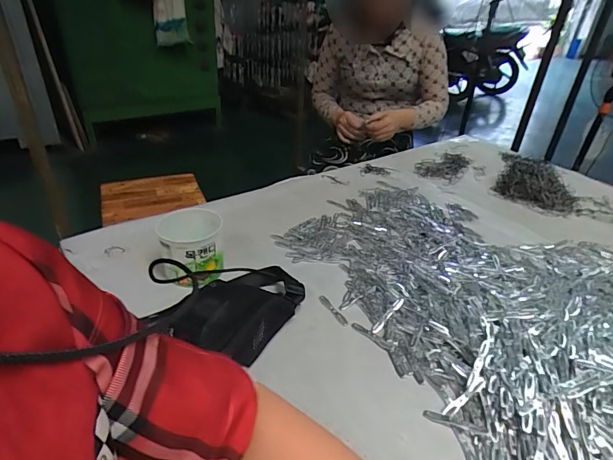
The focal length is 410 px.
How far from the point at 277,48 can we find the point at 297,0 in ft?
0.649

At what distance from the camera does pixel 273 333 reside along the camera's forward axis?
1.799 feet

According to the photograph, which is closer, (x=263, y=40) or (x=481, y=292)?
(x=481, y=292)

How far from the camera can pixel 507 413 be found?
1.504 ft

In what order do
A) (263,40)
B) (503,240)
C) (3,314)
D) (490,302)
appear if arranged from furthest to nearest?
1. (263,40)
2. (503,240)
3. (490,302)
4. (3,314)

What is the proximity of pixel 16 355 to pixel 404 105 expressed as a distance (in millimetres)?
1261

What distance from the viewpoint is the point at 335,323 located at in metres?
0.589

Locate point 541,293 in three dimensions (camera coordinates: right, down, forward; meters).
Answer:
(0.361, 0.097, 0.625)

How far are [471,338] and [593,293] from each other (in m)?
0.258

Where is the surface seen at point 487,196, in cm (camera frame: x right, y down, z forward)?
(44.1, -8.1, 99.1)

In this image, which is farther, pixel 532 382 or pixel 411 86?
pixel 411 86

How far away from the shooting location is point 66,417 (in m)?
0.190

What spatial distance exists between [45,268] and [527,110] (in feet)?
6.931

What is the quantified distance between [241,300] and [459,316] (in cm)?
30.4

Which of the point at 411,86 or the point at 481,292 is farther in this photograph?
the point at 411,86

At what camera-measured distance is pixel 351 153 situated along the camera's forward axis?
4.282 feet

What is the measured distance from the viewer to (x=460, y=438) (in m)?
0.449

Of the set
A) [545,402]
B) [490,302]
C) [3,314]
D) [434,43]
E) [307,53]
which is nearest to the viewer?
[3,314]

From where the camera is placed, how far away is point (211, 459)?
284 mm

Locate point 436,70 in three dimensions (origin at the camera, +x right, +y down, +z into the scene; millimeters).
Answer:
(390, -481, 1224)

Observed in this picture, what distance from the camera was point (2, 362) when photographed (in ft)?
0.554

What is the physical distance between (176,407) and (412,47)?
1.200m

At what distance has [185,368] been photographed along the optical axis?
0.914 ft
